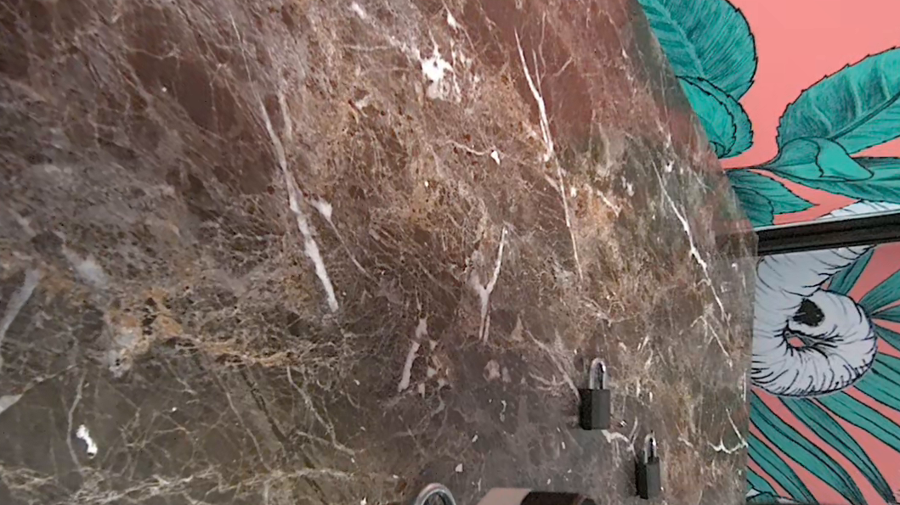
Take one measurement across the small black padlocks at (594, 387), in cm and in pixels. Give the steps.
Actual span ≈ 5.0 cm
Endpoints: (594, 359), (594, 429)
Span in the image = 429 - 359 = 70 px
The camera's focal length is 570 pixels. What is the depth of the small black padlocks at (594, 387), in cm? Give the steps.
Distance = focal length * actual span / span in the image = 570 * 5.0 / 70 = 40.7 cm
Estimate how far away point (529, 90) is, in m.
0.382
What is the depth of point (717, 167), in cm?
71.1
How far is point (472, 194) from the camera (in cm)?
33.3
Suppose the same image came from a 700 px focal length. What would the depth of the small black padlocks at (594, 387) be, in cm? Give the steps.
Distance = focal length * actual span / span in the image = 700 * 5.0 / 70 = 50.0 cm
